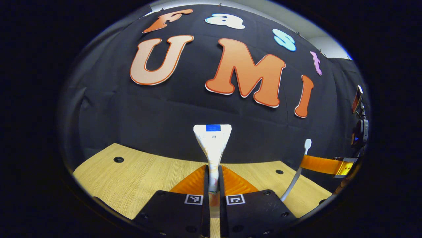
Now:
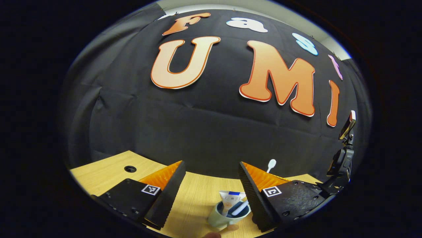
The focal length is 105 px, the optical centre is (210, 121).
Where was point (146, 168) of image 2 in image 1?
[132, 157]
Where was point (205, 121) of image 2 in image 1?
[177, 112]
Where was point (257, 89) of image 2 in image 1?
[221, 84]
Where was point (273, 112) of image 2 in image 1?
[237, 103]
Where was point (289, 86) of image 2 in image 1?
[253, 80]
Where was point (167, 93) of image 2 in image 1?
[144, 88]
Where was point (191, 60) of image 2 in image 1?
[165, 58]
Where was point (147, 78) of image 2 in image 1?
[126, 75]
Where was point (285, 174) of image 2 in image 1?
[256, 159]
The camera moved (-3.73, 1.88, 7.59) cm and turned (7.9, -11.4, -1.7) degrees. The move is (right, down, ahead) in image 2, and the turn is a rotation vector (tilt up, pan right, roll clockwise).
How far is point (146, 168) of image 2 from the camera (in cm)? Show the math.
Same point in image 1: (132, 157)
Lens distortion: too large to triangulate
Depth by eye ≈ 39.1 cm
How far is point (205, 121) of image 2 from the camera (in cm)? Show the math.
Same point in image 1: (177, 112)
Lens distortion: small
Without the rotation = (177, 112) rotated by (-7.9, 11.4, 1.7) degrees = (199, 126)
Shift in x = 199 - 205 = -6 px, too small to triangulate
Depth by eye ≈ 40.7 cm
